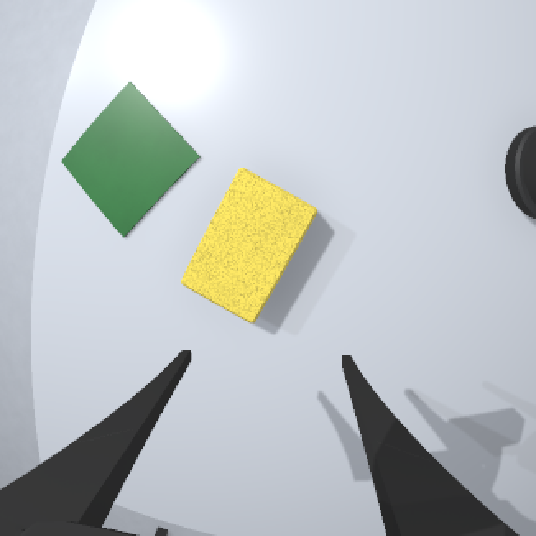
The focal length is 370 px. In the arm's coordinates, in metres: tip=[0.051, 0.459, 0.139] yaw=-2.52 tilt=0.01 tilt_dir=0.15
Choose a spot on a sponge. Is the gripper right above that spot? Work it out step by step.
Sponge: at (249, 245)
Where the gripper would land: (279, 283)
Gap right in the picture ≈ -0.021 m
Gap up in the picture ≈ 0.036 m
Picture right, in the arm's axes = (cos(yaw), sin(yaw)) = (cos(-2.52), sin(-2.52)) = (-0.813, -0.582)
Picture up, in the arm's axes = (-sin(yaw), cos(yaw)) = (0.582, -0.813)
Move = gap right × picture right + gap up × picture up = -0.021 × (-0.813, -0.582) + 0.036 × (0.582, -0.813) = (0.038, -0.017) m
Target = tip + move = (0.051, 0.459) + (0.038, -0.017) = (0.089, 0.442) m
Length of the move = √(0.038² + (-0.017)²) = 0.042 m
Lined up (within 0.02 m)? 0.042 ≥ 0.02, so no
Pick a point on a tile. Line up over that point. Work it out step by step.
Tile: at (129, 158)
Where the gripper would land: (279, 283)
Gap right in the picture ≈ -0.132 m
Gap up in the picture ≈ 0.104 m
Picture right, in the arm's axes = (cos(yaw), sin(yaw)) = (cos(-2.52), sin(-2.52)) = (-0.813, -0.582)
Picture up, in the arm's axes = (-sin(yaw), cos(yaw)) = (0.582, -0.813)
Move = gap right × picture right + gap up × picture up = -0.132 × (-0.813, -0.582) + 0.104 × (0.582, -0.813) = (0.168, -0.008) m
Target = tip + move = (0.051, 0.459) + (0.168, -0.008) = (0.219, 0.451) m
Length of the move = √(0.168² + (-0.008)²) = 0.168 m
Lined up to begin with (within 0.02 m)? 0.168 ≥ 0.02, so no
